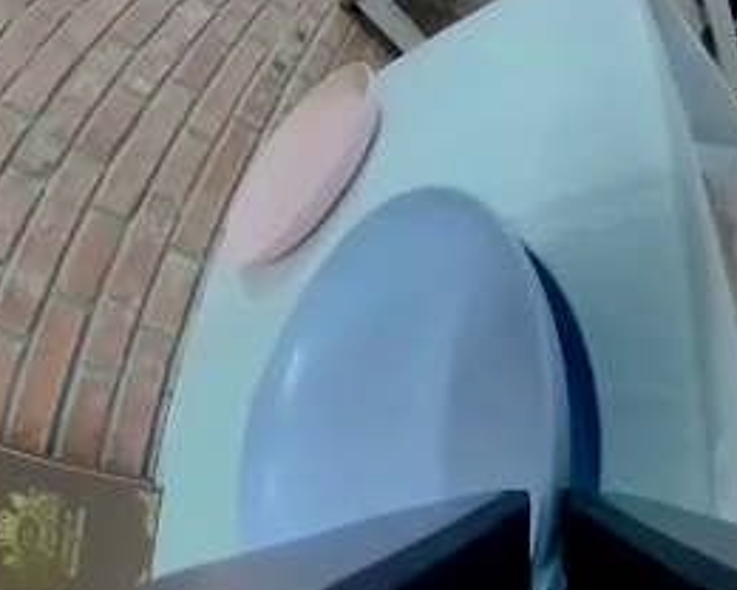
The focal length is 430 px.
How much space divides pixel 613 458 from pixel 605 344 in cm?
5.2

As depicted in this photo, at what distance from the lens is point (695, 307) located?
14.7cm

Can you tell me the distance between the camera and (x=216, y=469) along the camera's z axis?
0.43 m

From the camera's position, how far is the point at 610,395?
0.533 ft

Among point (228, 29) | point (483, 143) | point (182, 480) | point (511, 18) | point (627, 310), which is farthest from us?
point (228, 29)

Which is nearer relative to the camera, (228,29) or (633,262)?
(633,262)

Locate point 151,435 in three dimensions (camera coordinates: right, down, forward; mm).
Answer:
(-306, 186, 605)

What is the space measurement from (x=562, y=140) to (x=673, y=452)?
198mm

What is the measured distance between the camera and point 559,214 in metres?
0.22

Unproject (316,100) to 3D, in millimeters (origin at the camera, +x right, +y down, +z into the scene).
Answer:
(-79, -250, 564)

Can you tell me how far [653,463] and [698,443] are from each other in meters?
0.02

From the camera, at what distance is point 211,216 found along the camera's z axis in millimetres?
726

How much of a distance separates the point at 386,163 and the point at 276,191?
227 millimetres

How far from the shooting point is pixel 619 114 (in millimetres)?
215

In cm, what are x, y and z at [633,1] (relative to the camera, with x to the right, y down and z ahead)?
(18.2, -23.1, 24.6)

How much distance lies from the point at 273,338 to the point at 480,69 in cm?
31.1

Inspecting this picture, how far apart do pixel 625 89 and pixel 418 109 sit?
0.22 metres

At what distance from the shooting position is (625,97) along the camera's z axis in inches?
8.53

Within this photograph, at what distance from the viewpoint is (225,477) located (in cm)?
41.4

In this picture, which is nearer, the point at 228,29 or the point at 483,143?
the point at 483,143

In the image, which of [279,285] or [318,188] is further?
[279,285]

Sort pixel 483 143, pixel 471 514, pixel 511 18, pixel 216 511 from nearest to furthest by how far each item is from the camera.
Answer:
1. pixel 471 514
2. pixel 483 143
3. pixel 511 18
4. pixel 216 511

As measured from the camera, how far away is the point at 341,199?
0.43 meters
